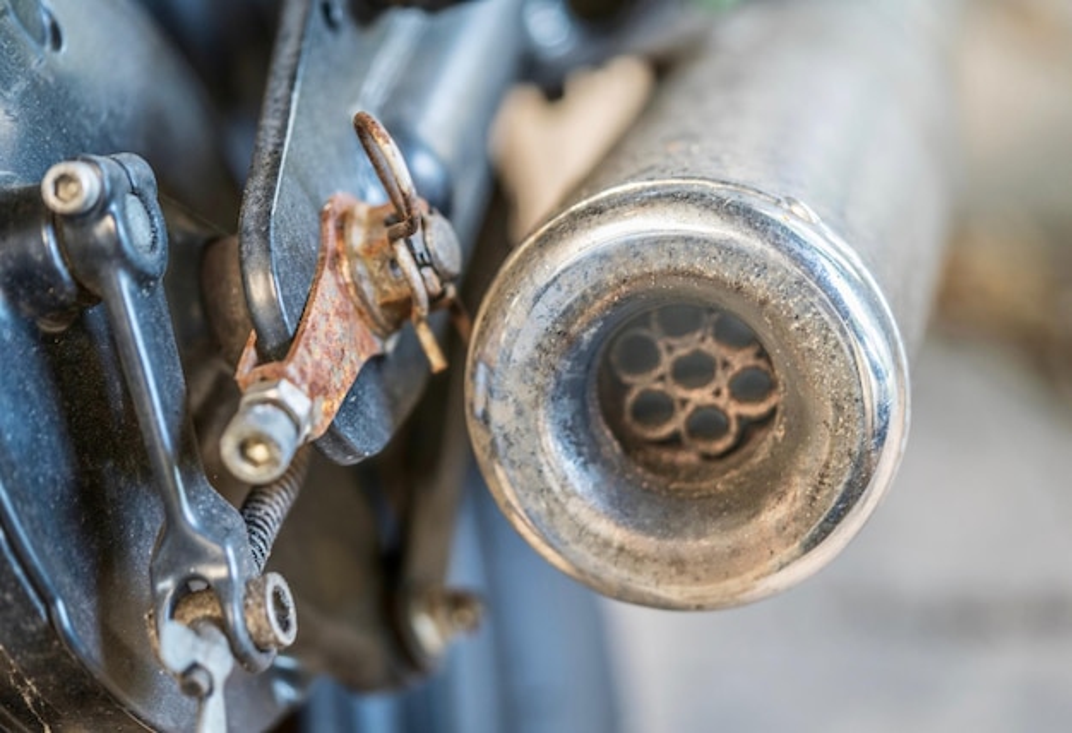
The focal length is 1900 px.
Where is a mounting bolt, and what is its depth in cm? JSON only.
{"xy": [266, 432], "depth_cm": 34.7}
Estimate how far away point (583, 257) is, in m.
0.367
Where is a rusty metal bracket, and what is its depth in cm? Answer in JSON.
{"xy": [348, 312], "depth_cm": 38.4}
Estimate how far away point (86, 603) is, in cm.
36.7
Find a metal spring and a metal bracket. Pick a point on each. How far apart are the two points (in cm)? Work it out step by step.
Metal spring: at (273, 507), depth ≈ 39.2 cm
Metal bracket: at (154, 386), depth ≈ 36.2 cm
Difference across the image ≈ 3.1 cm
Depth difference = 39.2 - 36.2 = 3.0 cm
Distance = sqrt(difference across the image^2 + depth difference^2) = sqrt(3.1^2 + 3.0^2) = 4.3 cm
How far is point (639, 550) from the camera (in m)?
0.386
